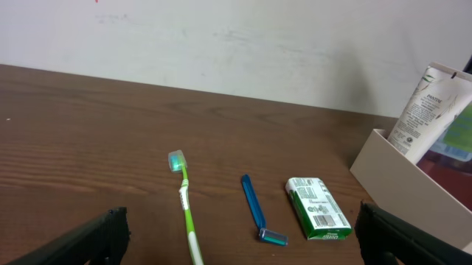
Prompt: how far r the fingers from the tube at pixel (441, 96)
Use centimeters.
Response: 34.5 cm in a straight line.

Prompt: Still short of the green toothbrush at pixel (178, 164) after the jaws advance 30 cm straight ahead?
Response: No

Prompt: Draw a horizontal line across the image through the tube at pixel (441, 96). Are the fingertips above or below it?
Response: In the image, the fingertips are below the tube at pixel (441, 96).

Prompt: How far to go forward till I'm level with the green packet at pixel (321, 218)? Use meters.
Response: About 0.146 m, forward only.

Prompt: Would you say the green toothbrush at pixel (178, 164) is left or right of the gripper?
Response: Left for the green toothbrush at pixel (178, 164).

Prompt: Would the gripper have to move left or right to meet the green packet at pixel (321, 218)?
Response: right

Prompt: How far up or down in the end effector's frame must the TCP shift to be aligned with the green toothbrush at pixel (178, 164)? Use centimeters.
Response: Move 12.0 cm down.

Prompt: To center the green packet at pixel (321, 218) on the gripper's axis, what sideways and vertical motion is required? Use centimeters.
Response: It's 10.3 cm right and 15.0 cm down.

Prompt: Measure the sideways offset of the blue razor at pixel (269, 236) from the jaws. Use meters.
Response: Maybe 0.037 m right.

